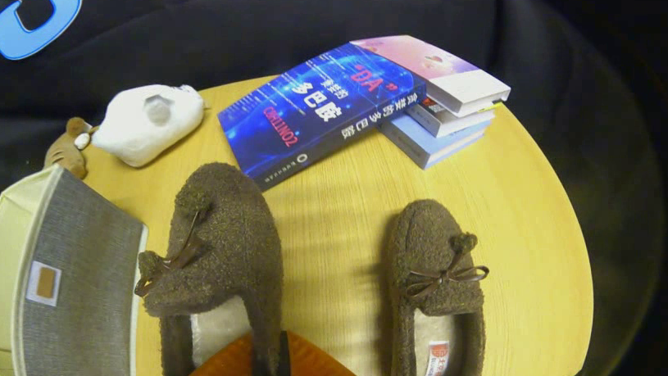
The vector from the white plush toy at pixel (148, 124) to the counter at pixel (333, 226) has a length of 31cm.
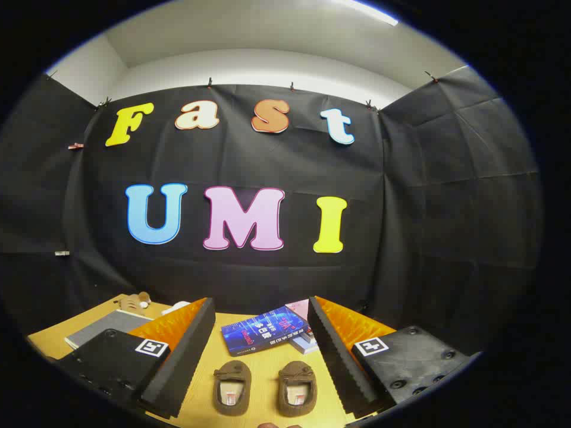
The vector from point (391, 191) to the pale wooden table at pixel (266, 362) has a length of 116cm.
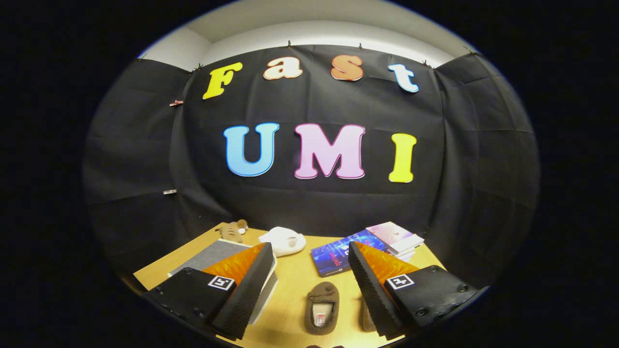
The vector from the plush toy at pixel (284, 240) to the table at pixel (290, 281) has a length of 19cm.
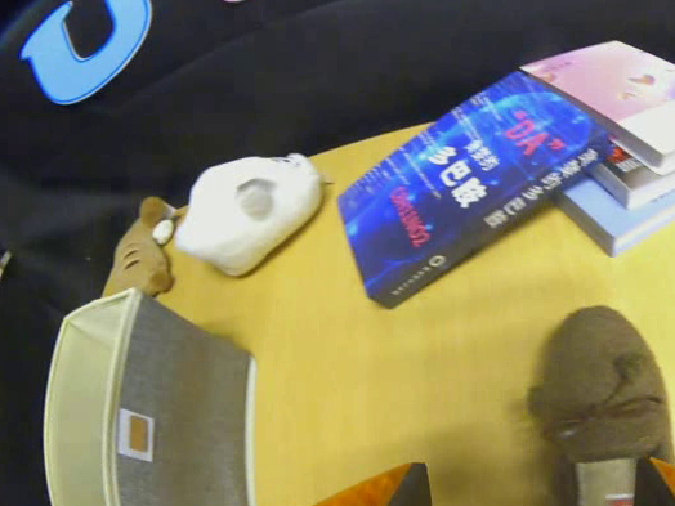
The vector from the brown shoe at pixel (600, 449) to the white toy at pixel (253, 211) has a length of 44cm.
